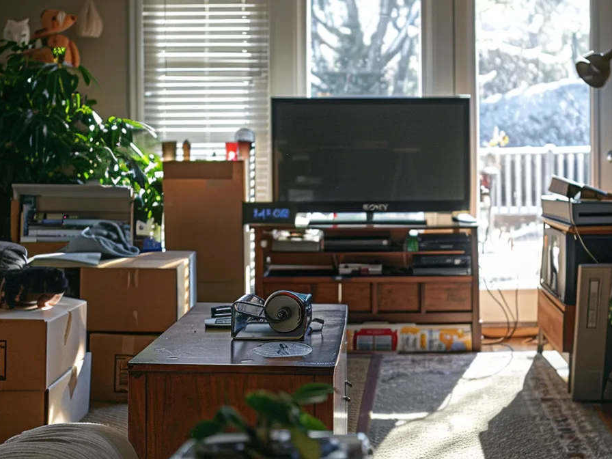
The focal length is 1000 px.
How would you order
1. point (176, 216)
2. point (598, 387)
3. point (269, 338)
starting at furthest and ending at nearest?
point (176, 216), point (598, 387), point (269, 338)

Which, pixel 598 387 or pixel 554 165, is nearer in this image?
pixel 598 387

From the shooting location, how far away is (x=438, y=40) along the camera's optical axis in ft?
16.6

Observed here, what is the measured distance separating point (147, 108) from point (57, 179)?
634 millimetres

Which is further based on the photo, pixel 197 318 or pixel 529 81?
pixel 529 81

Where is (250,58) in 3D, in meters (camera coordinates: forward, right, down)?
(5.19, -0.29, -0.89)

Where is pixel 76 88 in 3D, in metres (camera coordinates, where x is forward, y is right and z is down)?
(5.03, -1.14, -0.70)

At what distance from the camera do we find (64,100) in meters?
4.87

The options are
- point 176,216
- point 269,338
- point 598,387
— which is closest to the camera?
point 269,338

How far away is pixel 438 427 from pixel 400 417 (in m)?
0.19

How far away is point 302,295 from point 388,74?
2575mm

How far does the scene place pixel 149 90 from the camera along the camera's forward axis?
17.2 feet

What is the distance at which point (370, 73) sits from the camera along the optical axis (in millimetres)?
5150

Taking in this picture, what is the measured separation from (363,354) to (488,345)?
0.66 metres

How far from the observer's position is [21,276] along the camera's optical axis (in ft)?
10.4

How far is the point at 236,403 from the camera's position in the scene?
7.92 feet

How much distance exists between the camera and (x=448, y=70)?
5.09 meters

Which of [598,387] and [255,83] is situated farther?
[255,83]

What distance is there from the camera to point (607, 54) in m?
4.24

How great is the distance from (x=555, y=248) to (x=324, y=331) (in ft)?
5.47

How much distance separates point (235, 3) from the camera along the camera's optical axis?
17.0 feet

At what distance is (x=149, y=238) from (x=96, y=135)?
0.60 metres

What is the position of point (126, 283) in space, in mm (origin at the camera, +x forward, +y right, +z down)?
(3835, -681, 204)
